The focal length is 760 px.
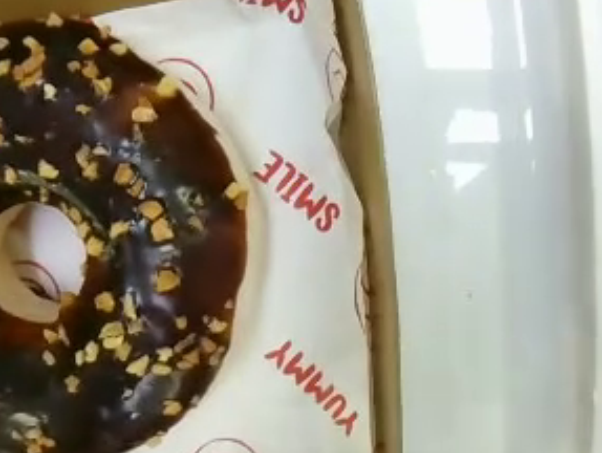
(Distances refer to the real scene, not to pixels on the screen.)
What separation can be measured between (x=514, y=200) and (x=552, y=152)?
0.042 feet

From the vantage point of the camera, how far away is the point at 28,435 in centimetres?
14.1

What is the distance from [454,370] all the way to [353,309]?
0.027 m

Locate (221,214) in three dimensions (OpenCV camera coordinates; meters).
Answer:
(-0.014, -0.002, 0.137)

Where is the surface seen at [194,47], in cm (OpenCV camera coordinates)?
(-2.2, -3.8, 15.6)

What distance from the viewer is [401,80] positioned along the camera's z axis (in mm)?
154

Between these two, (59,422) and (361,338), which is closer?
(59,422)

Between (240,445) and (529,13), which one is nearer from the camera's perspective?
(529,13)

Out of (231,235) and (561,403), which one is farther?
(561,403)

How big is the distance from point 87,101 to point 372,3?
6.1cm

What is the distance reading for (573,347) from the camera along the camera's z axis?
0.500ft

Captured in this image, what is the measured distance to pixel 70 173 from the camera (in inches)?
5.29

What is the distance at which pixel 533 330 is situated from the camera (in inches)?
6.25

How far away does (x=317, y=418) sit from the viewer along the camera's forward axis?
0.551ft

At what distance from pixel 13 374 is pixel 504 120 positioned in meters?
0.111

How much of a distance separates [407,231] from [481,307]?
23 mm

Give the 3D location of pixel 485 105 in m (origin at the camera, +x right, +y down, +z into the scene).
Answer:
(0.038, -0.025, 0.152)

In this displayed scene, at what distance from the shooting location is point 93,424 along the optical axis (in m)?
0.140

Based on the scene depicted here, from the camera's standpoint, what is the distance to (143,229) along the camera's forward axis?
0.133 meters

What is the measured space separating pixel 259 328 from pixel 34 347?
0.163 ft

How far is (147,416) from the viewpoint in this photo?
0.141m
